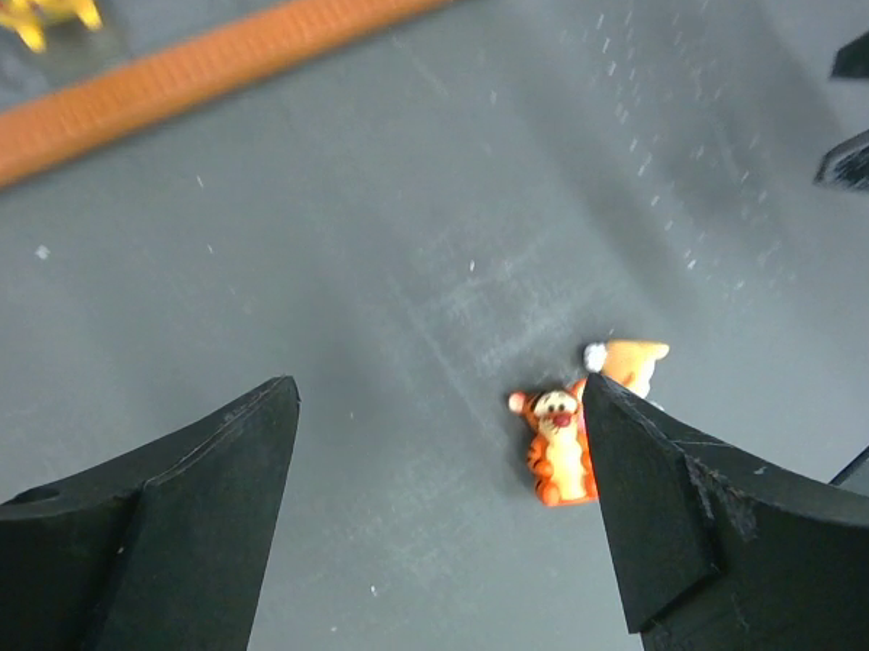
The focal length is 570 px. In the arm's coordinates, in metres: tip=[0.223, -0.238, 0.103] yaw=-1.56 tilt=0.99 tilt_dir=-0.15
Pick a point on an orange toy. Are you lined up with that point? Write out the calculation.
Orange toy: at (557, 458)
Going straight down, the gripper lands at: (390, 385)
Offset right in the picture ≈ 0.065 m
Offset up in the picture ≈ -0.030 m
Picture right, in the arm's axes = (cos(yaw), sin(yaw)) = (cos(-1.56), sin(-1.56)) = (0.011, -1.000)
Picture up, in the arm's axes = (-sin(yaw), cos(yaw)) = (1.000, 0.011)
Move = offset right × picture right + offset up × picture up = 0.065 × (0.011, -1.000) + (-0.030) × (1.000, 0.011) = (-0.029, -0.065) m
Target = tip + move = (0.223, -0.238) + (-0.029, -0.065) = (0.194, -0.303) m
Length of the move = √((-0.029)² + (-0.065)²) = 0.071 m
Lined up (within 0.02 m)? 0.071 ≥ 0.02, so no
